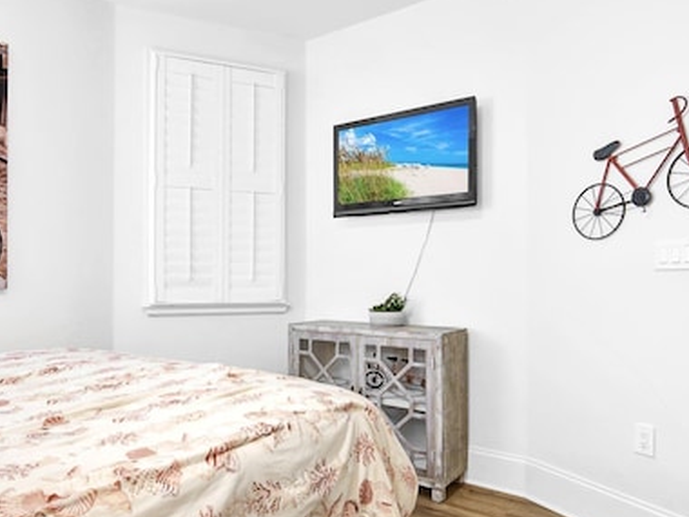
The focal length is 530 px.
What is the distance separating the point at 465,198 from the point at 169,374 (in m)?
1.82

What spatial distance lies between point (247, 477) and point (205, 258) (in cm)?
223

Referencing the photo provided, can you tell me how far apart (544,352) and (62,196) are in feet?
8.25

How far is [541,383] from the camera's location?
2576 millimetres

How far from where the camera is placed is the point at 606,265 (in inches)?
91.8

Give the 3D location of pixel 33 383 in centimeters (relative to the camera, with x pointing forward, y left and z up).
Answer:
(147, 91, -37)

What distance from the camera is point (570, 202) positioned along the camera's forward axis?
8.24 ft

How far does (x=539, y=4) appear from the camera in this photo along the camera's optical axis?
2720 millimetres

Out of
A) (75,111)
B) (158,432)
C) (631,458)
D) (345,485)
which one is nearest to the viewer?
(158,432)

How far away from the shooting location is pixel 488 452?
107 inches

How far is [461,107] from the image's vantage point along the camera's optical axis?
2.86 m

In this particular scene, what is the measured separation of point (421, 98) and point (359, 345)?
1435 mm

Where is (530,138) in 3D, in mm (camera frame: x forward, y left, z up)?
(2729, -902, 581)

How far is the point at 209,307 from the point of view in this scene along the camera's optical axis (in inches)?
121

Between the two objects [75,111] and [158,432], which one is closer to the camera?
[158,432]

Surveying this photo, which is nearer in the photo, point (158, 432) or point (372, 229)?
point (158, 432)

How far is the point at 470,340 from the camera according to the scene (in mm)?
2844

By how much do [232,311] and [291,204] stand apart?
2.58ft

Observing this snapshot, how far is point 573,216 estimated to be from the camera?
248 cm

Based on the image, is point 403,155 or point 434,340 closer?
point 434,340

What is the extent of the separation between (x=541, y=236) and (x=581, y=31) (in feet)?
3.01

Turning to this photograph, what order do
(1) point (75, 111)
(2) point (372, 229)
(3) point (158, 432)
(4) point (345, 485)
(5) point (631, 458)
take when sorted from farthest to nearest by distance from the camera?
1. (2) point (372, 229)
2. (1) point (75, 111)
3. (5) point (631, 458)
4. (4) point (345, 485)
5. (3) point (158, 432)

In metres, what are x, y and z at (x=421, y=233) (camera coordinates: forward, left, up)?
(3.05, -0.42, 0.14)
